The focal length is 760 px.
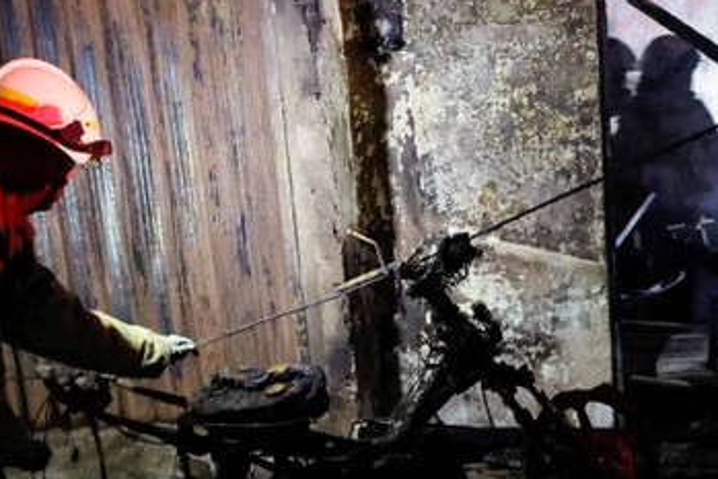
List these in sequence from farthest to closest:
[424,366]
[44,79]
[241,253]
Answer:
1. [241,253]
2. [424,366]
3. [44,79]

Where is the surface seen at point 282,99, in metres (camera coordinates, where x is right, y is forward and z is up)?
(-0.45, 4.75, 0.84)

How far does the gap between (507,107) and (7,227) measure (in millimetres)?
2599

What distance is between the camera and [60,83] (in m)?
3.40

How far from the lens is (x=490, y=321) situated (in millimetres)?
3895

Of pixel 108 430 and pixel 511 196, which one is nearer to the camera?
pixel 511 196

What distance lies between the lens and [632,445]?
4.08 metres

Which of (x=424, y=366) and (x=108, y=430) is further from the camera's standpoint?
(x=108, y=430)

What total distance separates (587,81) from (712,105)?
7535 millimetres

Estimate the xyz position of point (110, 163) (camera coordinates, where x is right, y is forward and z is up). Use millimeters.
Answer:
(-1534, 4963, 466)

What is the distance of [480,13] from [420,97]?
0.57 metres

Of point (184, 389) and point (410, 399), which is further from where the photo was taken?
point (184, 389)

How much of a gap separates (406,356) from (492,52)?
1.87m

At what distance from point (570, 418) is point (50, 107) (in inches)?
131

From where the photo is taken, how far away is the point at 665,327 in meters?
6.15

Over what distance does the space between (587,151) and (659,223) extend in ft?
22.5

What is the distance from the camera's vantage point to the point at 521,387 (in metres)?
4.15

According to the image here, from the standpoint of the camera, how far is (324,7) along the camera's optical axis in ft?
14.7

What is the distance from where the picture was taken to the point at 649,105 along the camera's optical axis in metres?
10.7

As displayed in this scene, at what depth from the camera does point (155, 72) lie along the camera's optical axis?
4.88 metres

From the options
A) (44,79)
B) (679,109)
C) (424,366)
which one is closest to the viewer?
(44,79)

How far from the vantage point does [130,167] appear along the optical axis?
496 cm

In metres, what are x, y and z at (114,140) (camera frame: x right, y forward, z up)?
(-1.50, 4.93, 0.60)
